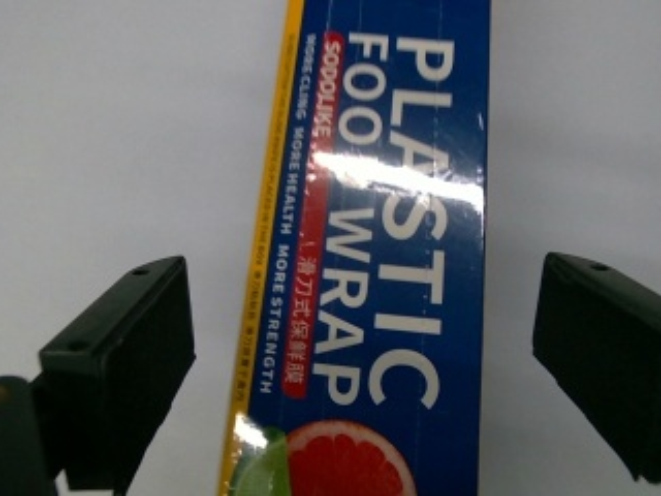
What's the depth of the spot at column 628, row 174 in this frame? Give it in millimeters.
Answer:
164 mm.
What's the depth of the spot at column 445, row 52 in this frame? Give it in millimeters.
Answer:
111 mm.
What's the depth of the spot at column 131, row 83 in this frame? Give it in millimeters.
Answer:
180 mm.
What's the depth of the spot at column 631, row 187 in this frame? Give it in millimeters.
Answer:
163 mm.
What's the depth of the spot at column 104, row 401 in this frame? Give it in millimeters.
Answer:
61 mm.
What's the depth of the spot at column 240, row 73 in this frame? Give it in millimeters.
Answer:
178 mm.
